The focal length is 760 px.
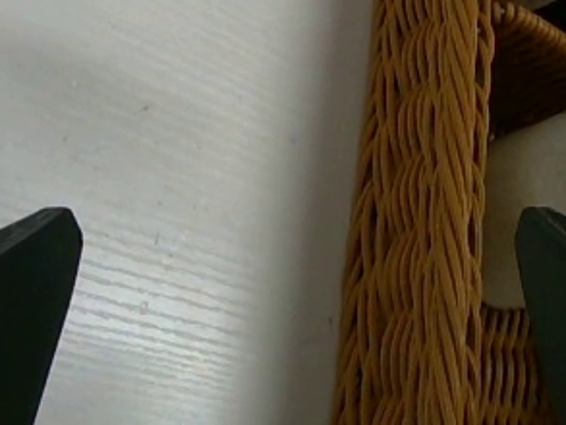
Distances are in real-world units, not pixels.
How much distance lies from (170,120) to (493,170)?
0.11m

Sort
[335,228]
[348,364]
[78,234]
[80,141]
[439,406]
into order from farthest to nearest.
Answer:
[335,228] > [348,364] > [80,141] > [439,406] > [78,234]

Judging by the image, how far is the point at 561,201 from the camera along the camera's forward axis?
0.763 ft

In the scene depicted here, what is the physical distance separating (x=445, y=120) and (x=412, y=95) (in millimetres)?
27

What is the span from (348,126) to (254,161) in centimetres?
4.6

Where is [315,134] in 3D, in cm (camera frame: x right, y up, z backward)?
(1.2, 2.9, -27.2)

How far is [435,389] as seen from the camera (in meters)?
0.20

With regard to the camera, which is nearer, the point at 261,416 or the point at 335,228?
the point at 261,416

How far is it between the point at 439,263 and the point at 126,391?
9.4cm

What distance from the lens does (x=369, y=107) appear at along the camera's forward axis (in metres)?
0.28

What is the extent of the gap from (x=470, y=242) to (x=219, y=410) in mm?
88

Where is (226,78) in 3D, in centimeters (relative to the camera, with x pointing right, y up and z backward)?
(-1.9, 4.6, -25.7)

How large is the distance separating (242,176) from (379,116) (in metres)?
0.06

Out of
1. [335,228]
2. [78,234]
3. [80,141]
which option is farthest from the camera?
[335,228]

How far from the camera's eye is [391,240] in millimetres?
242

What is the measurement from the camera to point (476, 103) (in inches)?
9.16

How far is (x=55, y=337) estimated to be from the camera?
0.474ft

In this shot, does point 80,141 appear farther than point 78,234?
Yes

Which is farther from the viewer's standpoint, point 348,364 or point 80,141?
point 348,364

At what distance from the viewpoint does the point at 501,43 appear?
0.857ft

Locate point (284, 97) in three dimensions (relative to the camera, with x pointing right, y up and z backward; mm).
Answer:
(1, 41, -268)

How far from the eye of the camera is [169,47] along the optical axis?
248mm

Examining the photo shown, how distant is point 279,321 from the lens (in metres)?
0.25
